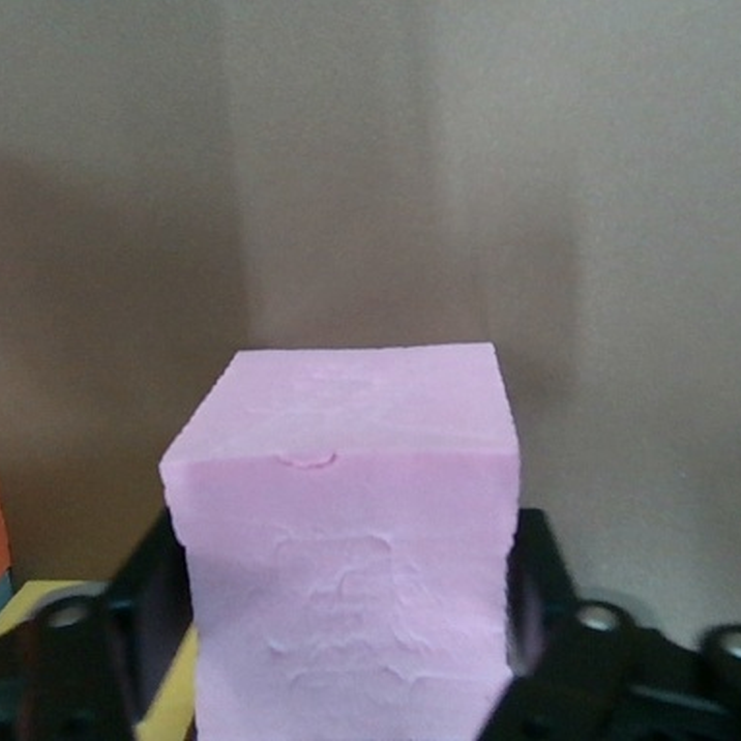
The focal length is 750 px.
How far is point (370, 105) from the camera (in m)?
0.170
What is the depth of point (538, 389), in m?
0.184
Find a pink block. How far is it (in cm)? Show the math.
Pixel: (341, 484)
Edge pixels: (182, 542), (509, 542)
Span in the image = 509 − 182 = 327 px
True span ≈ 5.8 cm
Distance = focal length × true span / span in the image = 750 × 5.8 / 327 = 13.3 cm
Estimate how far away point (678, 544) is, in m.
0.192
